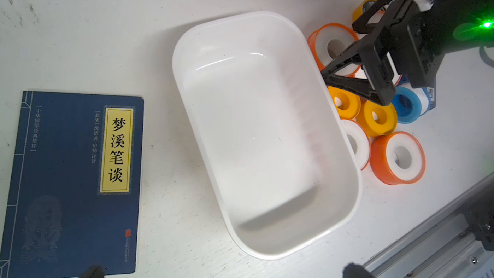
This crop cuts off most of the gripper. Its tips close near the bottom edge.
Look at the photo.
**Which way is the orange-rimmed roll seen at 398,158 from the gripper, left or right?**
Right.

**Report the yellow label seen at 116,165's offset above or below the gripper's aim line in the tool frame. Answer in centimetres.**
5 centimeters down.

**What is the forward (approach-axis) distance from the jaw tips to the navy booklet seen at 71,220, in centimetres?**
Approximately 13 centimeters.

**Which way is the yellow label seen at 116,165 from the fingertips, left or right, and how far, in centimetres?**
13 centimeters left.

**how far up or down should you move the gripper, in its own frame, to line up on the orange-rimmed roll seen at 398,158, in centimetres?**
9 centimeters down.

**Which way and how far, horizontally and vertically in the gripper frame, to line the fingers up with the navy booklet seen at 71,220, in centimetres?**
17 centimeters left, 9 centimeters down.

